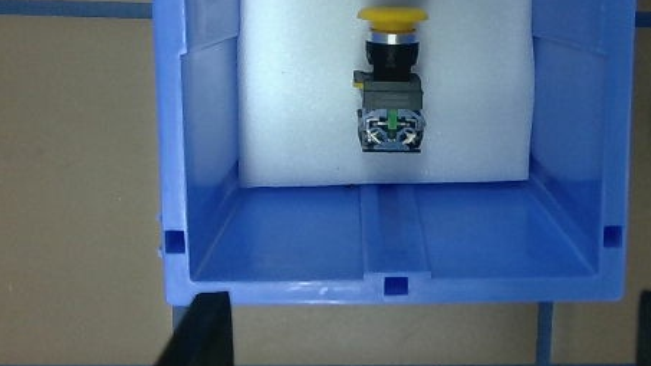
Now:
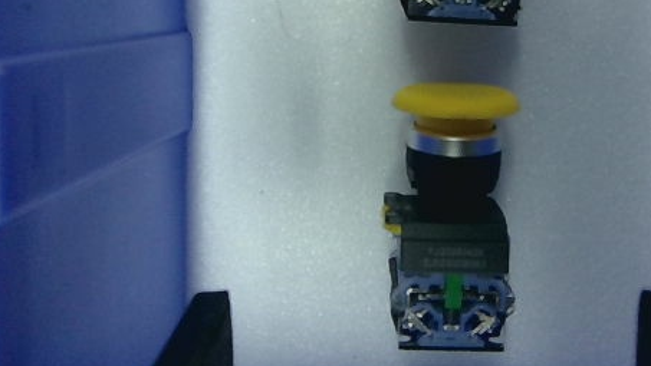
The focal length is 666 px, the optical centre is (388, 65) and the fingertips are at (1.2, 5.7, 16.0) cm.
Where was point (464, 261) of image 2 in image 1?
[398, 102]
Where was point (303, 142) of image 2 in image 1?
[306, 42]
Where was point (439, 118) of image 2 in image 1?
[383, 24]
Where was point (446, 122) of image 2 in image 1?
[387, 26]
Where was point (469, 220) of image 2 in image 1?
[400, 79]
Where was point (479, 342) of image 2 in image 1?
[407, 148]
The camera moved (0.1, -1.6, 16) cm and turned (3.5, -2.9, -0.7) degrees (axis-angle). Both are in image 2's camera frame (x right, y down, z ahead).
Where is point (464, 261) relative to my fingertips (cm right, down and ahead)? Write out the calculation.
Same point in image 1: (398, 102)
Lens distortion: small
Without the rotation = (398, 102) rotated by (-3.5, 2.9, 0.7) degrees = (431, 143)
Shift in y = 143 - 261 = -118 px
Pixels from centre = 143 - 65 = 78 px
Depth = (focal length * move down - pixels from centre * move ahead) / shift = (666 * (-1.6) - 78 * 16) / (-118) = (-1065.6 - 1248) / (-118) = -2313.6 / (-118) = 19.6 cm
Right of the camera = (x - centre x) * depth / focal length = (464 - 388) * 19.6 / 666 = 2.2 cm
Down from the camera = (y - centre y) * depth / focal length = (261 - 65) * 19.6 / 666 = 5.8 cm
Offset = (right, down, depth) - fingertips = (2.2, 5.8, 19.6) - (1.2, 5.7, 16.0) = (1.0, 0.1, 3.6) cm
Would closing now pinch that exact spot? no
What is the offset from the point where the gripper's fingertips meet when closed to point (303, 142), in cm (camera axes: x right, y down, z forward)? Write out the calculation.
Same point in image 1: (306, 42)
Lens distortion: small
Without the rotation = (306, 42) rotated by (-3.5, 2.9, 0.7) degrees = (340, 82)
Shift in y = 82 - 142 = -60 px
Pixels from centre = 82 - 65 = 17 px
Depth = (focal length * move down - pixels from centre * move ahead) / shift = (666 * (-1.6) - 17 * 16) / (-60) = (-1065.6 - 272) / (-60) = -1337.6 / (-60) = 22.3 cm
Right of the camera = (x - centre x) * depth / focal length = (303 - 388) * 22.3 / 666 = -2.8 cm
Down from the camera = (y - centre y) * depth / focal length = (142 - 65) * 22.3 / 666 = 2.6 cm
Offset = (right, down, depth) - fingertips = (-2.8, 2.6, 22.3) - (1.2, 5.7, 16.0) = (-4.0, -3.1, 6.3) cm
Would closing now pinch that exact spot? no
